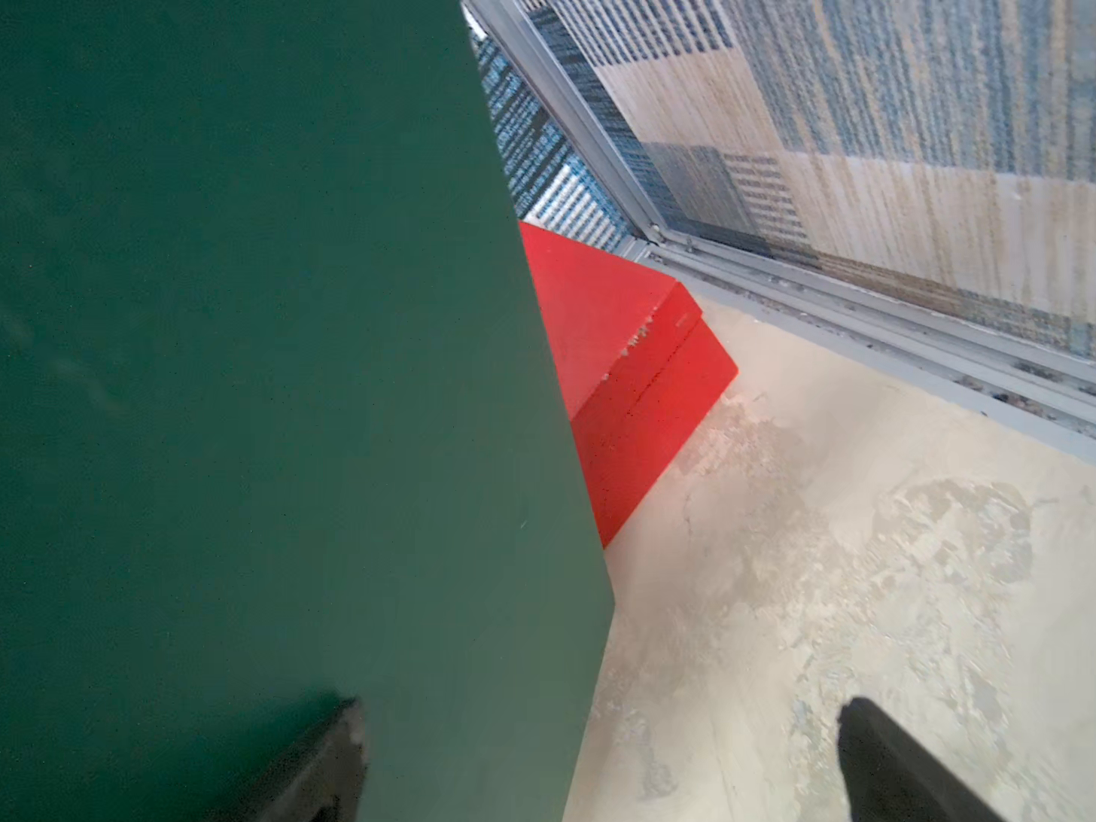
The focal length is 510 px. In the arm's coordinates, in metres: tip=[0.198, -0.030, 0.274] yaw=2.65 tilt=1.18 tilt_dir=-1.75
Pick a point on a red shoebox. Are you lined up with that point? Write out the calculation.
Red shoebox: at (644, 365)
Going straight down, the gripper lands at: (909, 802)
Gap right in the picture: about -0.086 m
Gap up in the picture: about 0.266 m
Picture right, in the arm's axes = (cos(yaw), sin(yaw)) = (cos(2.65), sin(2.65)) = (-0.882, 0.472)
Picture up, in the arm's axes = (-sin(yaw), cos(yaw)) = (-0.472, -0.882)
Move = gap right * picture right + gap up * picture up = -0.086 * (-0.882, 0.472) + 0.266 * (-0.472, -0.882) = (-0.050, -0.275) m
New position = tip + move = (0.198, -0.030) + (-0.050, -0.275) = (0.148, -0.305) m
Distance to move = sqrt((-0.050)^2 + (-0.275)^2) = 0.280 m
Lined up (within 0.02 m)? 0.280 >= 0.02, so no
